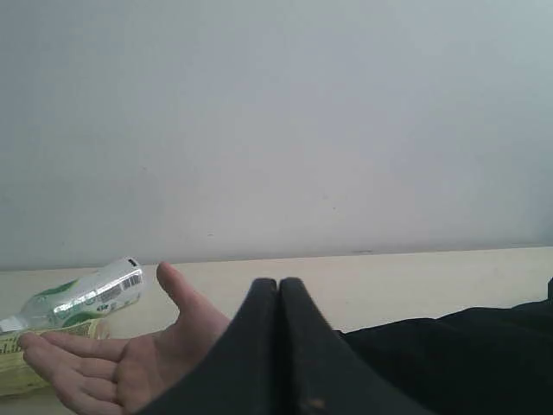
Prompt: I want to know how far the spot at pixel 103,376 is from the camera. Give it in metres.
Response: 0.298m

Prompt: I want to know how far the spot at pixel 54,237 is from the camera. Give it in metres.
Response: 0.723m

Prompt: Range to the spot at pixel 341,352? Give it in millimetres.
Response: 80mm

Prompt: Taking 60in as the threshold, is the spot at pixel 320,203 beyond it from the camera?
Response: no

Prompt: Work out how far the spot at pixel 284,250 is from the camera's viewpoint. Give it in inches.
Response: 29.2in

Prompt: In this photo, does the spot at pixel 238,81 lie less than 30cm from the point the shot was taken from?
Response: no

